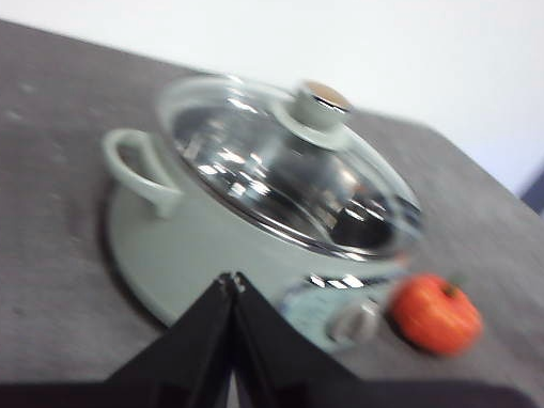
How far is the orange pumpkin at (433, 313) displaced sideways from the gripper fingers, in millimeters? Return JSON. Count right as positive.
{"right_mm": 193}
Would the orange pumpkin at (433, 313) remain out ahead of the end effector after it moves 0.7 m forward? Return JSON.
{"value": false}
